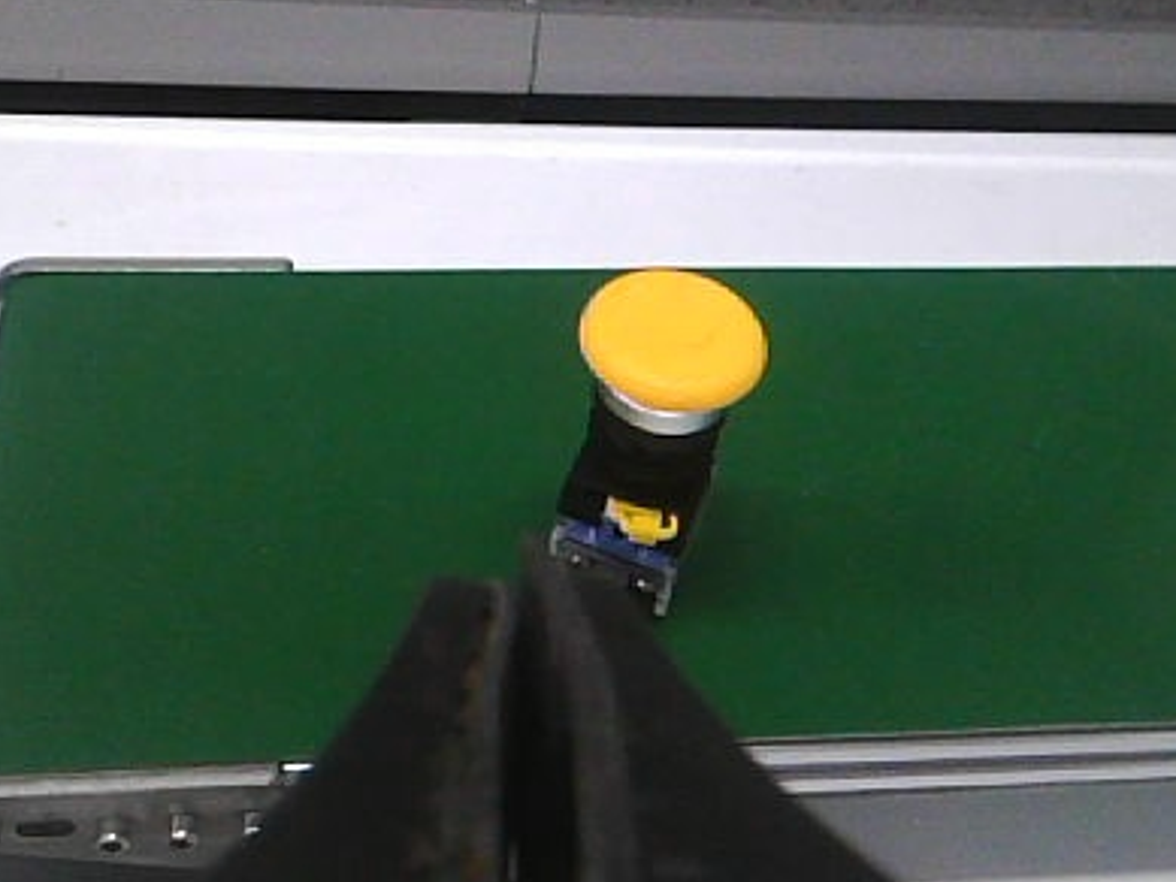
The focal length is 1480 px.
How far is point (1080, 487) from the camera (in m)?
0.375
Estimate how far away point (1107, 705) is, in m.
0.332
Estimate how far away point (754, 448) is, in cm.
37.6
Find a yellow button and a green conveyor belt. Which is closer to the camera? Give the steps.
Yellow button: pixel (672, 339), depth ~ 30.8 cm
Green conveyor belt: pixel (1150, 496), depth ~ 37.5 cm
Comparison: 30.8 < 37.5
Closer to the camera: yellow button
